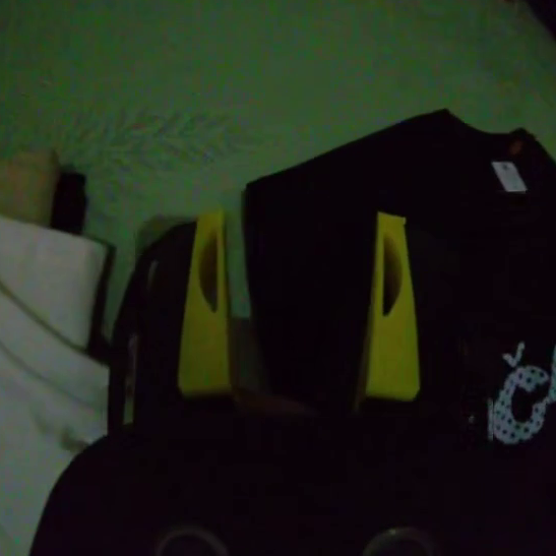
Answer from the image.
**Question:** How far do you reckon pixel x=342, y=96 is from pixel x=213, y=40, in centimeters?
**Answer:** About 12.2 cm, straight-line.

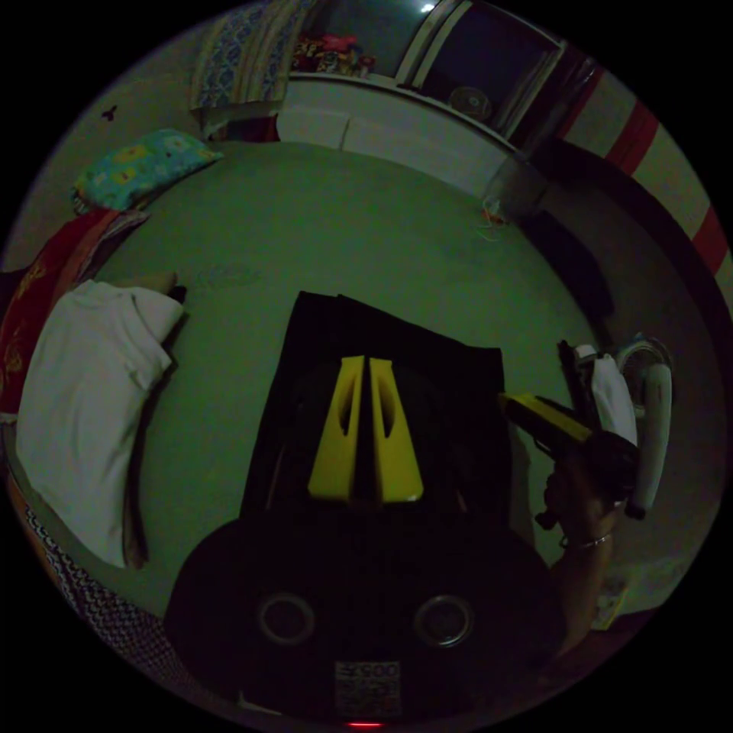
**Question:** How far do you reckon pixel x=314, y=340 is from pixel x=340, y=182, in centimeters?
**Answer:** About 56.8 cm, straight-line.

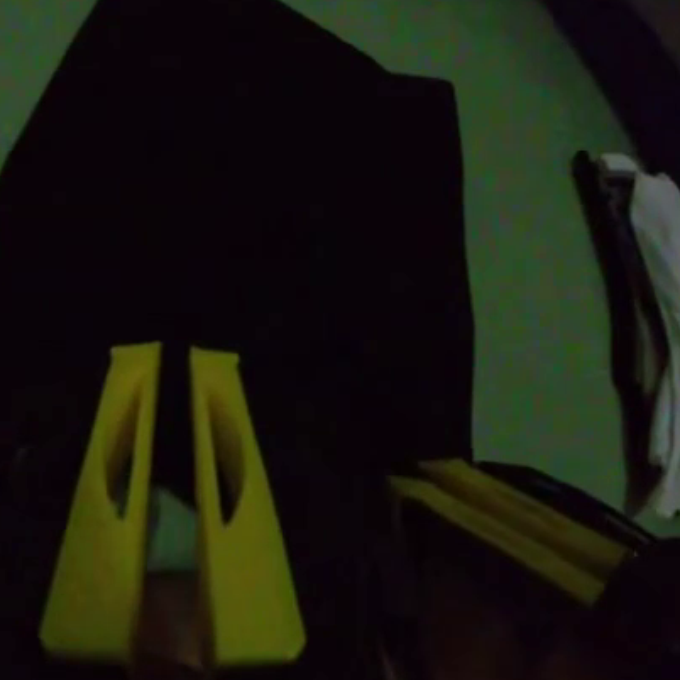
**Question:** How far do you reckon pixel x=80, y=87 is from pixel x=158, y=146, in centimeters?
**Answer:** About 6.2 cm, straight-line.

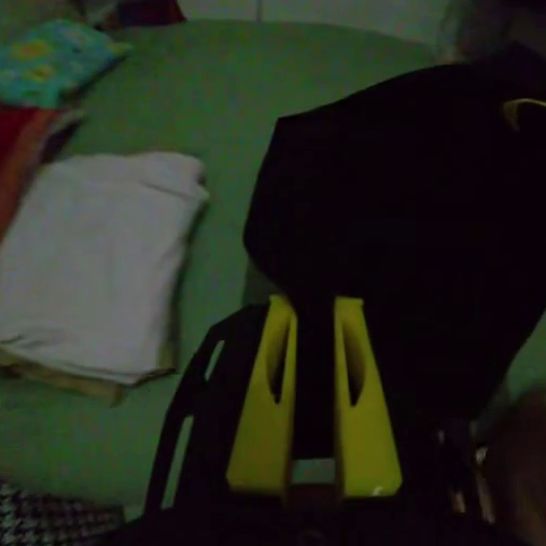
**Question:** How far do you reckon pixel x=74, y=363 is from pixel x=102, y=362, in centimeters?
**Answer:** About 3.6 cm, straight-line.

